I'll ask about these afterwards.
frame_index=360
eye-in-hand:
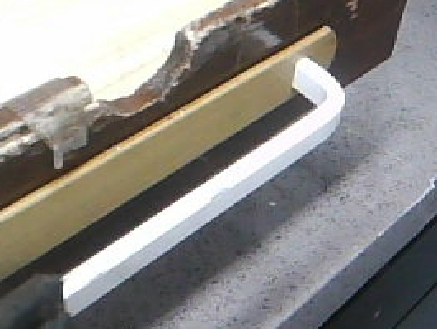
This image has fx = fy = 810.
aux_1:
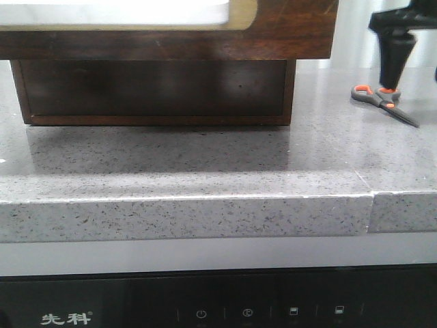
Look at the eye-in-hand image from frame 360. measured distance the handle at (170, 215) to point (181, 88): 4.5 centimeters.
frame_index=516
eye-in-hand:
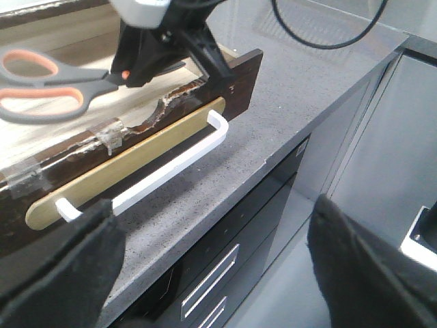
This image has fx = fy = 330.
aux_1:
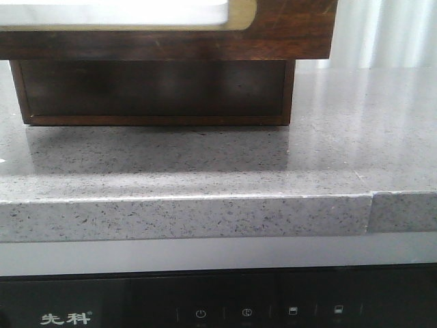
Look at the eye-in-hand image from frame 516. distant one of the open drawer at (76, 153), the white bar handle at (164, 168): The white bar handle.
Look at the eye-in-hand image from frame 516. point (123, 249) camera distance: 10.6 centimeters.
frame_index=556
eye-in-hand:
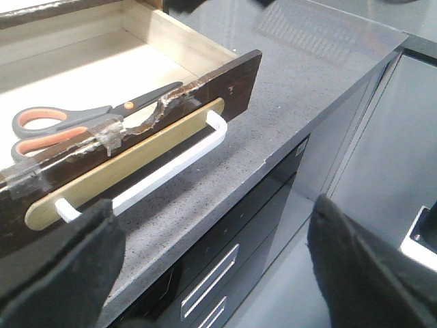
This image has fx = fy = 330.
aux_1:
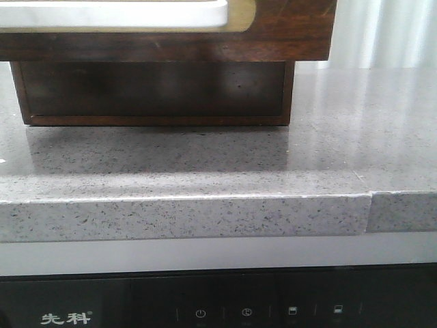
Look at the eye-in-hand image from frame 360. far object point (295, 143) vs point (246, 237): Point (246, 237).
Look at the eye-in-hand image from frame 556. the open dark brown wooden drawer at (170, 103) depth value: 27.3 centimeters.
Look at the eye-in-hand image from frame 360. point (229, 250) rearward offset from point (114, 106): 17.8 centimeters.
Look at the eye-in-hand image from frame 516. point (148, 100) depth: 36.6 centimeters.
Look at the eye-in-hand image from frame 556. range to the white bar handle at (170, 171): 26.4 centimeters.
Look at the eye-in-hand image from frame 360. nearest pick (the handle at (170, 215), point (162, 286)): The handle at (170, 215).
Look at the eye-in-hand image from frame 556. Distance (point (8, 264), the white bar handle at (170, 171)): 18.9 centimeters.
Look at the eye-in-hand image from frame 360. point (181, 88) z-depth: 27.9 centimeters.
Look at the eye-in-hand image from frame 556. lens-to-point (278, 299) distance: 114.7 centimeters.
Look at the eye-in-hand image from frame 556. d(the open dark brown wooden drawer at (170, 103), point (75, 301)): 20.3 centimeters.
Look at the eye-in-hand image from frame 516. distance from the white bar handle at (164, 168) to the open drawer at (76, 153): 6.6 centimeters.
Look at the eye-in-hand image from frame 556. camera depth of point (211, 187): 44.5 centimeters.
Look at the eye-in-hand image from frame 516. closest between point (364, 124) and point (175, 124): Point (175, 124).
